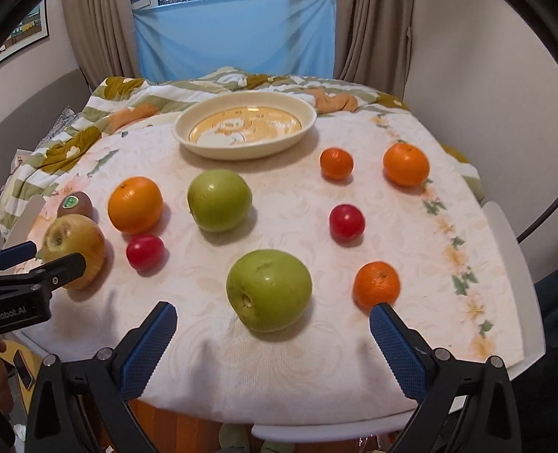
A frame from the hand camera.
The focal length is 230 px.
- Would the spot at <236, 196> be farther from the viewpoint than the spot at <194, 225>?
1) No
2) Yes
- 1
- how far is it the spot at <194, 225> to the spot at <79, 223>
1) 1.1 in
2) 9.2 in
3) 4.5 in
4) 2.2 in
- 3
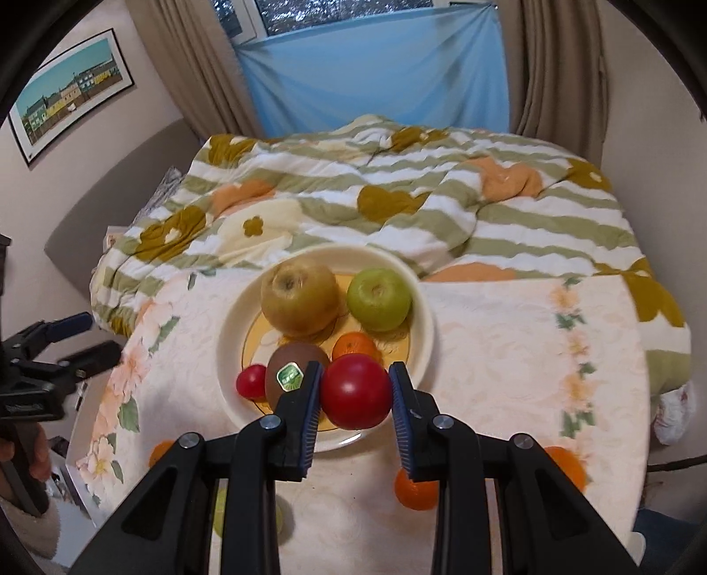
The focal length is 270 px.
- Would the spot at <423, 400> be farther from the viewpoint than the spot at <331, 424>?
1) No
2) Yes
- 1
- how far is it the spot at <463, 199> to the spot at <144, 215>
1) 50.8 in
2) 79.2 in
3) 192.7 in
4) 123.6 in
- 1
